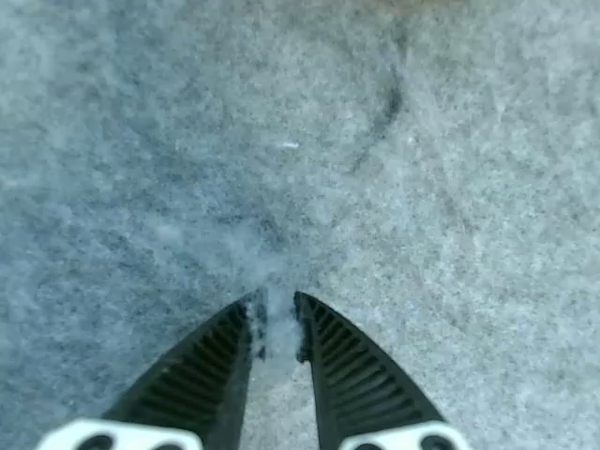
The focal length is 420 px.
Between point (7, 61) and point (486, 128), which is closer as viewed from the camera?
point (7, 61)

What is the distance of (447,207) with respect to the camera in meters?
0.14

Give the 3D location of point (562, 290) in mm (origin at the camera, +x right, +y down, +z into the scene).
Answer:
(87, 23, 147)

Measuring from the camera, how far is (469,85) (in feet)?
0.48

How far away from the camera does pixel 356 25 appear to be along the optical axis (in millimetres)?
142

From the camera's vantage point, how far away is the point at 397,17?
0.14 meters

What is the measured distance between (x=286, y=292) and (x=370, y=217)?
37 millimetres

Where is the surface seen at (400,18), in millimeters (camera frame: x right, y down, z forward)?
(31, -71, 145)

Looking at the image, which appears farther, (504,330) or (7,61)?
(504,330)

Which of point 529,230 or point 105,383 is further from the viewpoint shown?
point 529,230

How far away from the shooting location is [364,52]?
14.2cm

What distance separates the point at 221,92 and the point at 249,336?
2.96 inches

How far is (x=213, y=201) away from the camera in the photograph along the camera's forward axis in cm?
13.0

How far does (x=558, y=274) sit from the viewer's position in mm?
148

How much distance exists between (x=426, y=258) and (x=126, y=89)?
10.8cm

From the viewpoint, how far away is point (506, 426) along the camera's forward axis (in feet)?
0.46

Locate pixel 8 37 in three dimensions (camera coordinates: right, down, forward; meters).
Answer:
(-0.089, -0.055, 0.123)

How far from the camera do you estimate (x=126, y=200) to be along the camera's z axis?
125mm

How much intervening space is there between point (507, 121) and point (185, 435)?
138 millimetres
